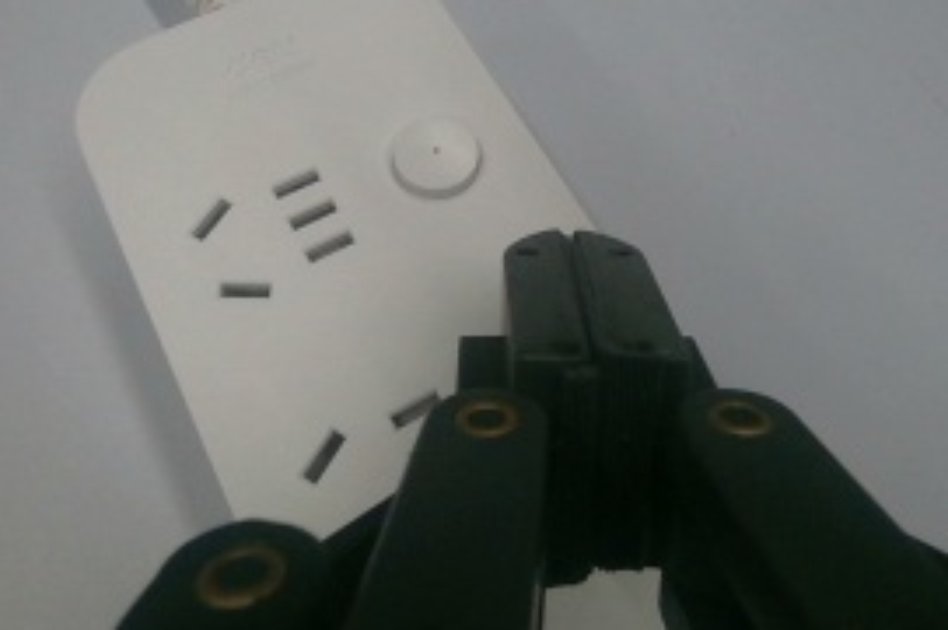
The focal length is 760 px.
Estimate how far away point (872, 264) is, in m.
0.160
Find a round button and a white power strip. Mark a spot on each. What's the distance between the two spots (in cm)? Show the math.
Round button: pixel (439, 148), depth ≈ 12.7 cm
White power strip: pixel (323, 169), depth ≈ 12.6 cm
Gap in the image plane ≈ 1.9 cm
Depth gap = 12.7 − 12.6 = 0.1 cm
Total distance = √(gap in the image plane² + depth gap²) = √(1.9² + 0.1²) = 1.9 cm
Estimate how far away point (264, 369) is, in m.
0.112
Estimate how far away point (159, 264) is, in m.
0.118
